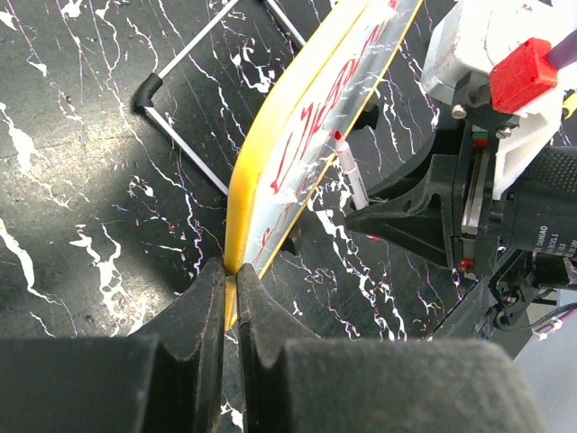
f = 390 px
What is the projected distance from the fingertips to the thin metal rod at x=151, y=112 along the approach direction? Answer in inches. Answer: Still 6.2 in.
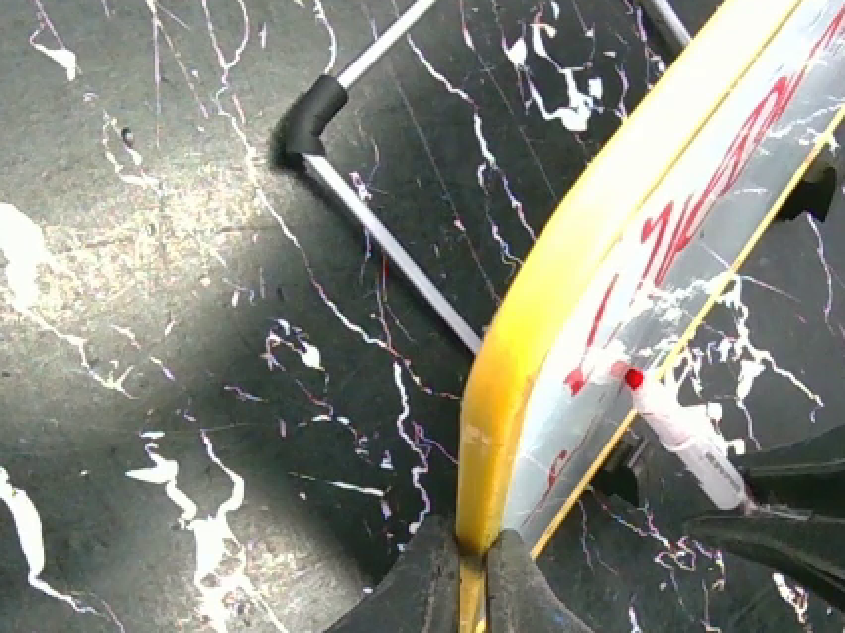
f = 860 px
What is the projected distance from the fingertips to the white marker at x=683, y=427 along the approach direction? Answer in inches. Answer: Still 2.1 in.
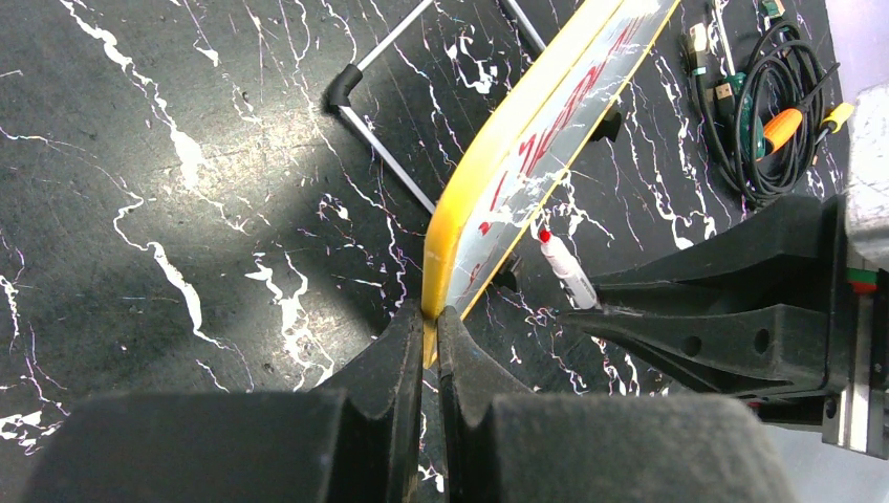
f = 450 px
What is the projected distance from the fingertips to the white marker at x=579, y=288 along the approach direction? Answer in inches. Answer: Still 1.4 in.
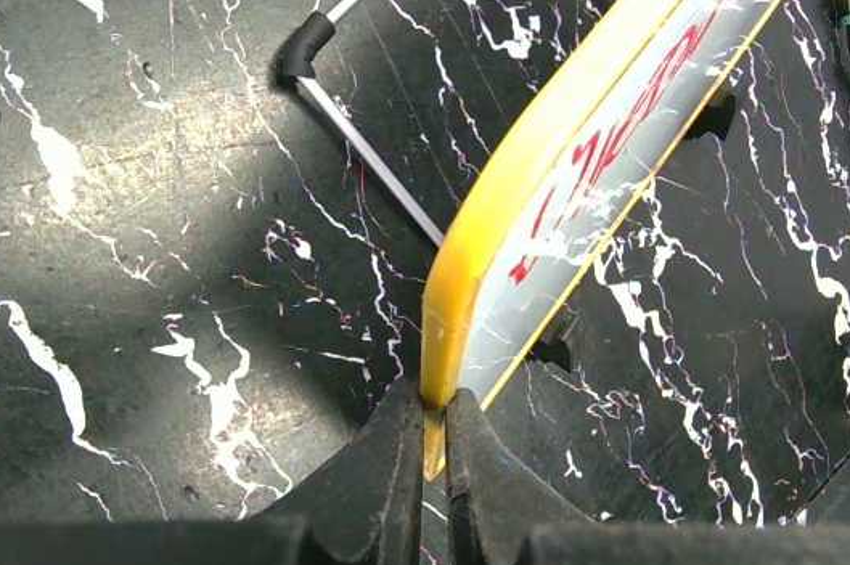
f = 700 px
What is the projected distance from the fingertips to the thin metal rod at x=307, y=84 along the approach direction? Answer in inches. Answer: Still 5.8 in.
